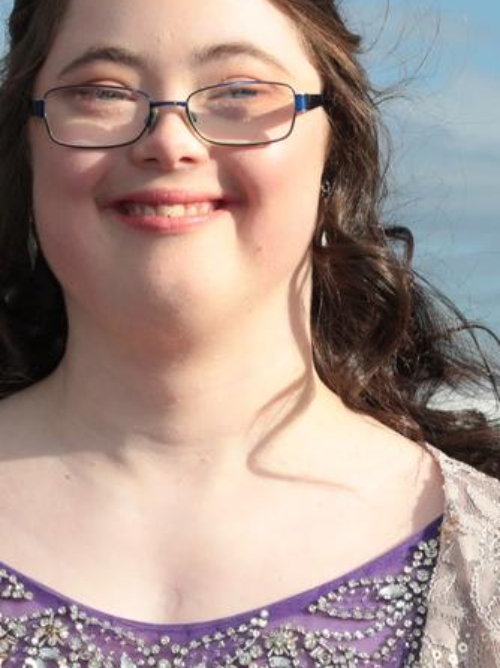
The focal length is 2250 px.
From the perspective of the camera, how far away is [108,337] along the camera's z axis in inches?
85.9

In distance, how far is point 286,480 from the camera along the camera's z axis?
221 cm

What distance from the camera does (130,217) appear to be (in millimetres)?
2133

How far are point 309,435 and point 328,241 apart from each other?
28 centimetres

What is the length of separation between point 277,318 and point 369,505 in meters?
0.21

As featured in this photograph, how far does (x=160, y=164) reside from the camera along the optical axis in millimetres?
2110

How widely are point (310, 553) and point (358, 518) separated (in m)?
0.07

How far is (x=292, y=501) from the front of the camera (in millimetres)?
2199

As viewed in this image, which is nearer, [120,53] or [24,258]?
[120,53]

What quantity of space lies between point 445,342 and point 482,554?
54 cm

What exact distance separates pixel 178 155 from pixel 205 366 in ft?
0.70

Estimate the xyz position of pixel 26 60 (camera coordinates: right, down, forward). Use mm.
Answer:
(-229, -280, 2300)

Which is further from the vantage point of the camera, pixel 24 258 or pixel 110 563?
pixel 24 258

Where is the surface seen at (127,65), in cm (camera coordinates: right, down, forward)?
(-12, -26, 215)

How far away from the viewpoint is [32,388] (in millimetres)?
2375

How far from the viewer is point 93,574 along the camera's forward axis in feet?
6.97

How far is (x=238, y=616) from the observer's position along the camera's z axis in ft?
6.87

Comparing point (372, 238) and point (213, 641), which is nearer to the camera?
point (213, 641)

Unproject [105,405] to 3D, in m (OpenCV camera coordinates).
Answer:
(-0.14, 0.07, 2.21)

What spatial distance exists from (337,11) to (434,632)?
2.20ft

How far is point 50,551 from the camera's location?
7.07 feet
